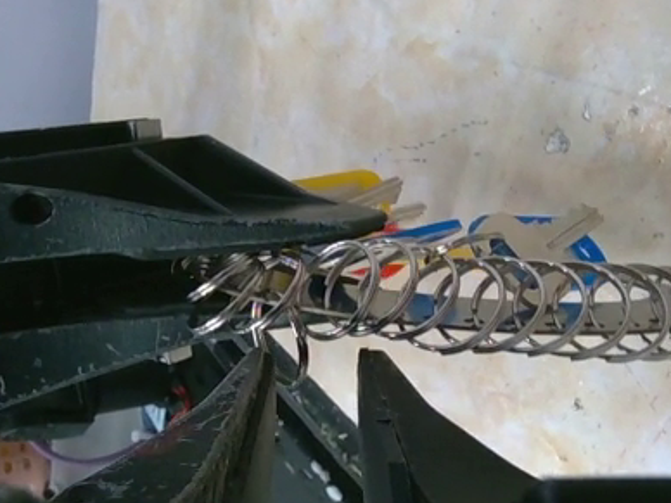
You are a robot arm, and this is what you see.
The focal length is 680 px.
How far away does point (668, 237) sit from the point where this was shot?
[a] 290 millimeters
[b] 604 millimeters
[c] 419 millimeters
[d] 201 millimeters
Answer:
d
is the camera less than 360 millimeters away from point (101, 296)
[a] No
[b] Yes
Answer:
b
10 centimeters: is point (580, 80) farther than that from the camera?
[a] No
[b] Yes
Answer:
b
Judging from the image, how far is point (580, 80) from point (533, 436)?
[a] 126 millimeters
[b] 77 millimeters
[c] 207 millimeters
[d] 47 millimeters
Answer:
a
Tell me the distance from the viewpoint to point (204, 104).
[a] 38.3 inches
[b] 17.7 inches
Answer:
b
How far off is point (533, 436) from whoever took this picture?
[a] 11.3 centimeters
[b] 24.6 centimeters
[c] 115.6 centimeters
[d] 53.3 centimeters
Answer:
b
